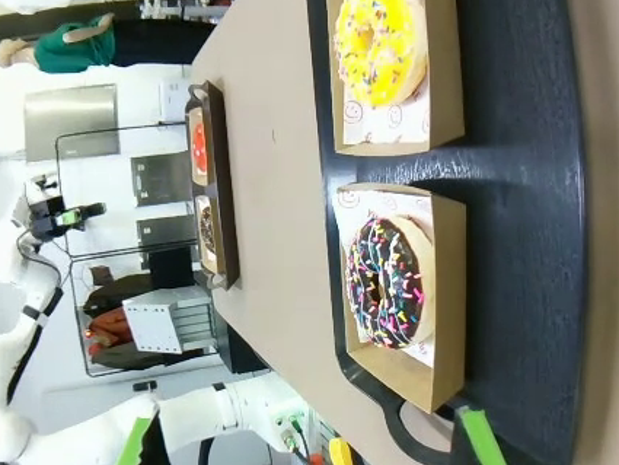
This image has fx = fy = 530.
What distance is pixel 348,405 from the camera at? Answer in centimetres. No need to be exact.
55 cm.
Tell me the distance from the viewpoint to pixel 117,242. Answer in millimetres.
4129 mm.
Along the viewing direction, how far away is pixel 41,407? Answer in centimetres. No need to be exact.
395 cm.
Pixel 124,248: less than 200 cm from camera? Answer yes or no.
No.
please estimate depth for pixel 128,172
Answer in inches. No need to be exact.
162 in.
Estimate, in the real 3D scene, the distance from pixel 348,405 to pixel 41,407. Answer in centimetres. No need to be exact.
432 cm.
